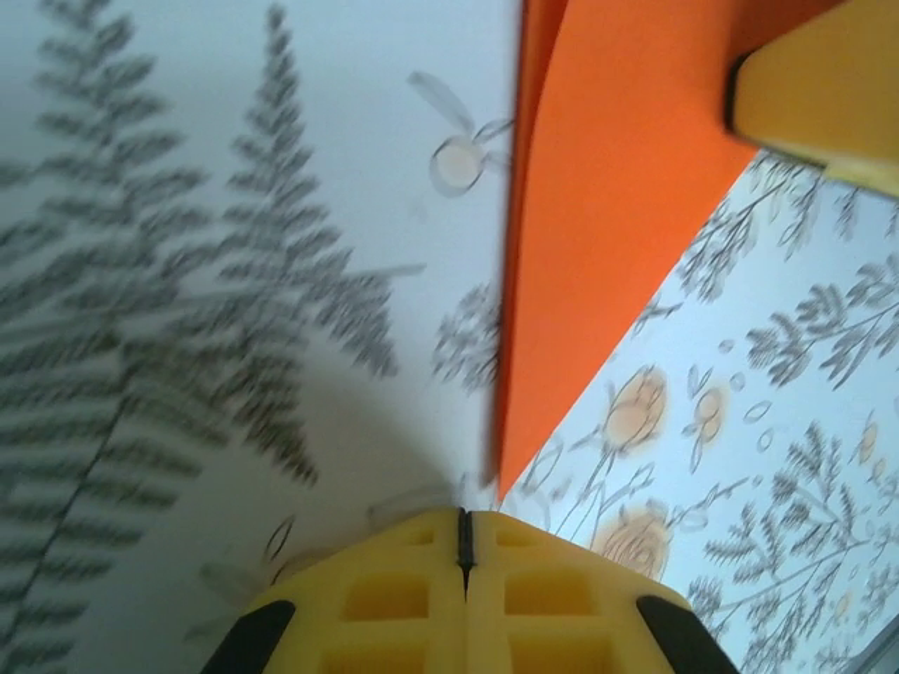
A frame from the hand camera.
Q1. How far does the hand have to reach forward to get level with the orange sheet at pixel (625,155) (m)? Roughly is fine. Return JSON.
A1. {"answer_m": 0.03}

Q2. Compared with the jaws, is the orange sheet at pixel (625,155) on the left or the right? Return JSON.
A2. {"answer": "right"}

